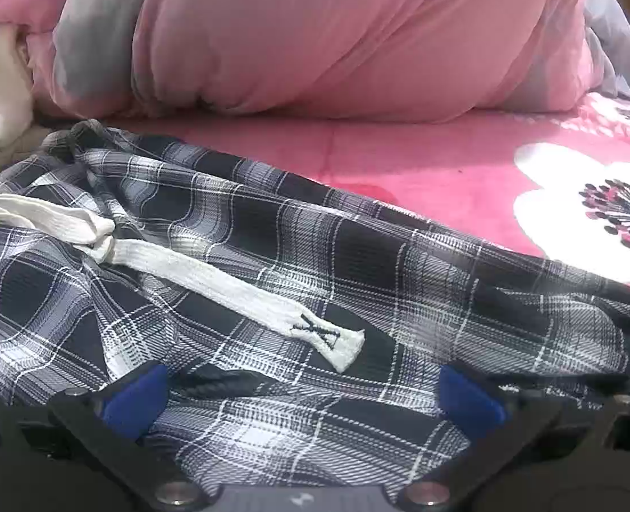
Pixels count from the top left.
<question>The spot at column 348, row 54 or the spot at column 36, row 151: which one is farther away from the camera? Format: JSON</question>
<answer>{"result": "spot at column 36, row 151"}</answer>
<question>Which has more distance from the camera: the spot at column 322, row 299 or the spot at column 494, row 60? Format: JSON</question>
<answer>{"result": "spot at column 494, row 60"}</answer>
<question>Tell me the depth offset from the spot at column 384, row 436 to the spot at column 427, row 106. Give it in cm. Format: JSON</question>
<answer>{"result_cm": 20.4}</answer>
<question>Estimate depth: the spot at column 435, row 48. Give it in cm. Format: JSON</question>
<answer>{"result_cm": 27.5}</answer>
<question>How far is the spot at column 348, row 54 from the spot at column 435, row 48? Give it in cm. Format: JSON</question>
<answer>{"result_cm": 6.5}</answer>
